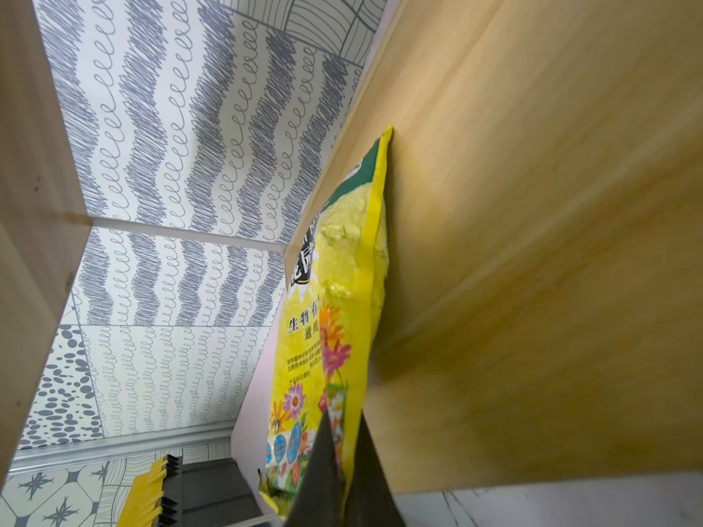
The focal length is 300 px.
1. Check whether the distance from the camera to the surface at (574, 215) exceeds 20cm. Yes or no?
no
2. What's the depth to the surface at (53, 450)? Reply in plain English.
The surface at (53, 450) has a depth from the camera of 58.4cm.
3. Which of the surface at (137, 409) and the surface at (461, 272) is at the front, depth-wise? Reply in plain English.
Between the surface at (137, 409) and the surface at (461, 272), the one that comes first in depth is the surface at (461, 272).
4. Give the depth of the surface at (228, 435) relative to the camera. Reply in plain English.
The surface at (228, 435) sits 73.9cm from the camera.
